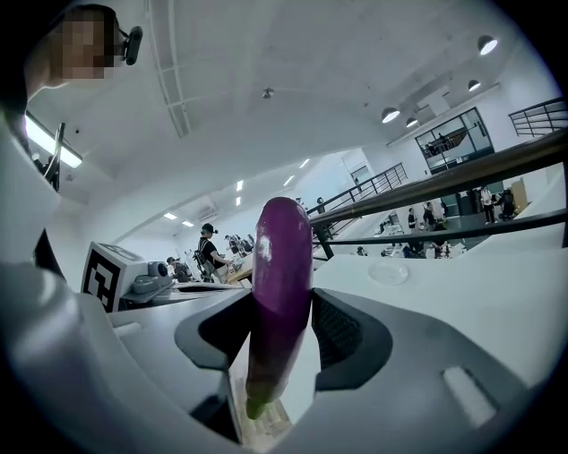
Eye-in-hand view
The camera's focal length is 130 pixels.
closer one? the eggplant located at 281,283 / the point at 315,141 The eggplant located at 281,283.
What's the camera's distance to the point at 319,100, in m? Approximately 2.570 m.
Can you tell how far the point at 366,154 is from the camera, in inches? Approximately 162.4 in.
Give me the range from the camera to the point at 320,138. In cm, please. Approximately 294.6 cm.
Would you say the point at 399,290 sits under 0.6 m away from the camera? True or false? True.
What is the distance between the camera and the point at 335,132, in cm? Approximately 309.5 cm.
